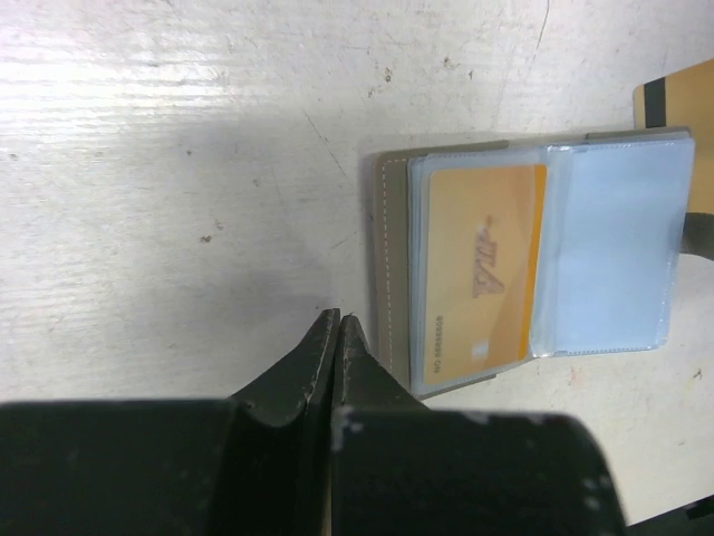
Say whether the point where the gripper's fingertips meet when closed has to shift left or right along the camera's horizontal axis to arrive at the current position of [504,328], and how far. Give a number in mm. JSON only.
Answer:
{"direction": "right", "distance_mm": 66}

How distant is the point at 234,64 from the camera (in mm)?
138

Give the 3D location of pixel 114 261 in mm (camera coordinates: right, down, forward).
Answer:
(-78, -4, 142)

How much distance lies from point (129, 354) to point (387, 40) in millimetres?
141

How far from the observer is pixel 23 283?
0.442 feet

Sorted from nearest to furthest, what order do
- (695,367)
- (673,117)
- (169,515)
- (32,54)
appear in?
(169,515) < (32,54) < (673,117) < (695,367)

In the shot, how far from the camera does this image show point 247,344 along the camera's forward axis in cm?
16.5

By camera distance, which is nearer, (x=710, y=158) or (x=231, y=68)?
(x=231, y=68)

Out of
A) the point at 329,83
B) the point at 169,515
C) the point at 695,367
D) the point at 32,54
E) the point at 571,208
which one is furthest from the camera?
the point at 695,367

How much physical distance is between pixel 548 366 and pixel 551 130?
0.115 metres

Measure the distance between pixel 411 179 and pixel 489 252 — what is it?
0.043 m

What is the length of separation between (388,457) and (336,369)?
0.066 metres

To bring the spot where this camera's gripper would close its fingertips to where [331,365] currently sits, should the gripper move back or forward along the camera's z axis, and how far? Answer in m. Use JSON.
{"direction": "back", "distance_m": 0.051}

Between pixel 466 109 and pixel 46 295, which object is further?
pixel 466 109

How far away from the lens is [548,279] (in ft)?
0.615

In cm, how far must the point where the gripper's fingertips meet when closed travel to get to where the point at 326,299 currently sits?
2.3

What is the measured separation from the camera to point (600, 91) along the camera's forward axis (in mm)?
185

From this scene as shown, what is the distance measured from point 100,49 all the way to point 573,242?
0.182 metres

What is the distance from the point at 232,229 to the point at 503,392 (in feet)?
0.496

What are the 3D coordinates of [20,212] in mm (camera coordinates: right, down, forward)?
(-100, -18, 129)

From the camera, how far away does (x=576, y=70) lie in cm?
17.9

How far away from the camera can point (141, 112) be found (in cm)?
13.3

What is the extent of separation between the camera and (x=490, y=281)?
168mm

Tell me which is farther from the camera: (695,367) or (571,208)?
(695,367)

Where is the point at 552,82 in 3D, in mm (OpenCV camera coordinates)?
(81, -78, 177)

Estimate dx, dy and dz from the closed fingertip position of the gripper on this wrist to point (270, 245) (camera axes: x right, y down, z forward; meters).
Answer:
(-0.025, -0.027, 0.008)

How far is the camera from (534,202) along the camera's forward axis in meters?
0.166
